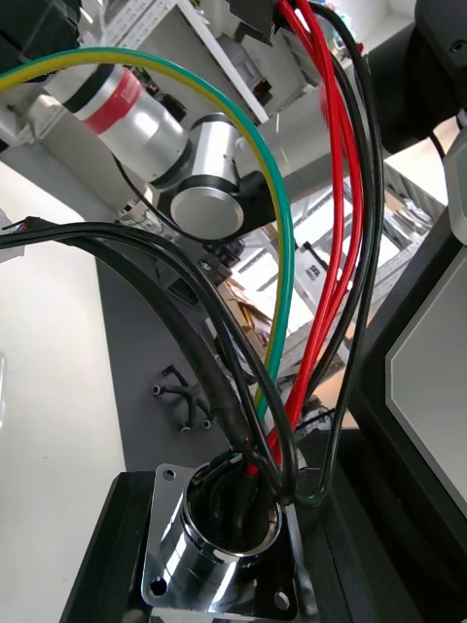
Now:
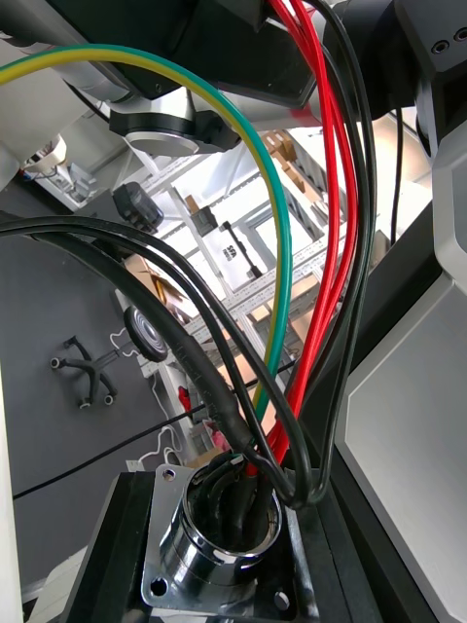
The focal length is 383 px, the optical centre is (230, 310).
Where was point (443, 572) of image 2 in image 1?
out of view
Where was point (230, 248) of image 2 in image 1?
[312, 268]
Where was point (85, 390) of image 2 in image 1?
[184, 415]
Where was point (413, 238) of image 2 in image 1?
[440, 221]
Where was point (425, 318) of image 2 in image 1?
[448, 286]
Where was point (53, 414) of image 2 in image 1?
[158, 436]
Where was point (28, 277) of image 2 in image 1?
[129, 314]
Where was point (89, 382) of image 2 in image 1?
[187, 407]
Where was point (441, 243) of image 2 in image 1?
[454, 221]
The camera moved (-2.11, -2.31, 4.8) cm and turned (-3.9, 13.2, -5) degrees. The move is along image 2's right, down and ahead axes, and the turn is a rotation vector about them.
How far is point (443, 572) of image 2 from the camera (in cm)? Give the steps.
Same point in image 1: out of view, so can't triangulate
Depth by eye ≈ 15.0 cm
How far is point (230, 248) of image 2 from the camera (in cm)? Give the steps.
Same point in image 1: (312, 268)
Lens distortion: small
Without the rotation = (312, 268) rotated by (3.9, -13.2, 5) degrees = (227, 246)
Shift in x = 227 - 230 = -3 px, too small to triangulate
Depth by eye ≈ 390.3 cm
